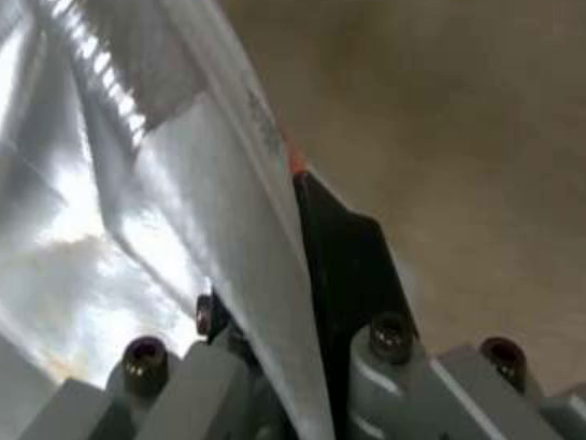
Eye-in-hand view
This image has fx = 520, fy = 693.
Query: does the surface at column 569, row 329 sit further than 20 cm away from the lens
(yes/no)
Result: yes
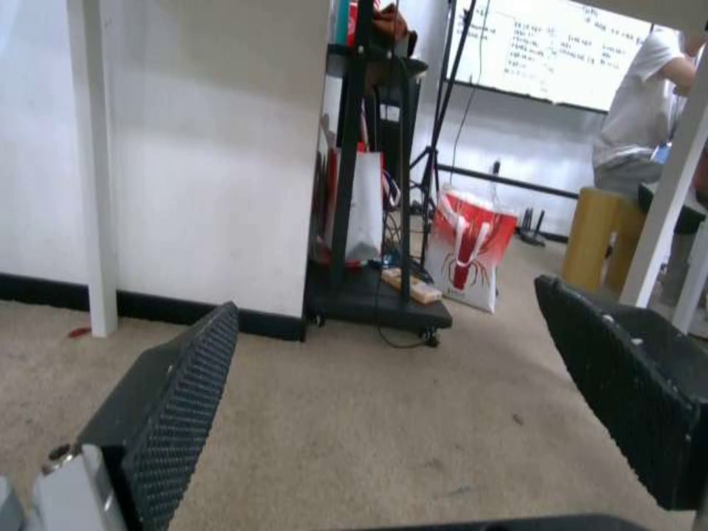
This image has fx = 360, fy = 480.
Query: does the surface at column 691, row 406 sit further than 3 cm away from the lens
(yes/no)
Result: yes
